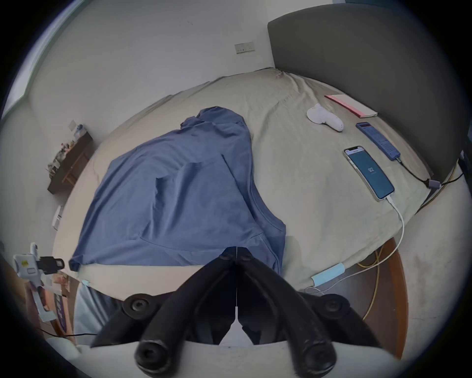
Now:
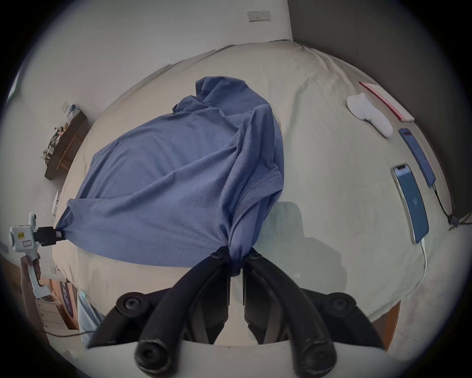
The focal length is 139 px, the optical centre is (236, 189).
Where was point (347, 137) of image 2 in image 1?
[303, 136]
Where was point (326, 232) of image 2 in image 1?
[285, 191]
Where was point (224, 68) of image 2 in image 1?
[216, 99]
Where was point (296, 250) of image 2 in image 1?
[264, 203]
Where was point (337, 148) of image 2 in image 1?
[293, 144]
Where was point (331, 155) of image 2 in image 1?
[288, 148]
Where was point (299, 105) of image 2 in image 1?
[268, 121]
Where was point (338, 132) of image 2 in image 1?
[295, 134]
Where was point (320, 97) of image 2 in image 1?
[285, 113]
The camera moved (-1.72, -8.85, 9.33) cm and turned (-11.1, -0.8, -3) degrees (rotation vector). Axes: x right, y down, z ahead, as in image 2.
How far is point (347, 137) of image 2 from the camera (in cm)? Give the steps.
Match in image 1: (303, 136)
Lens distortion: too large to triangulate
Depth ≈ 18.7 cm
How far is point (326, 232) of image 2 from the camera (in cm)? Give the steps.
Match in image 1: (285, 191)
Lens distortion: too large to triangulate
Depth ≈ 13.9 cm
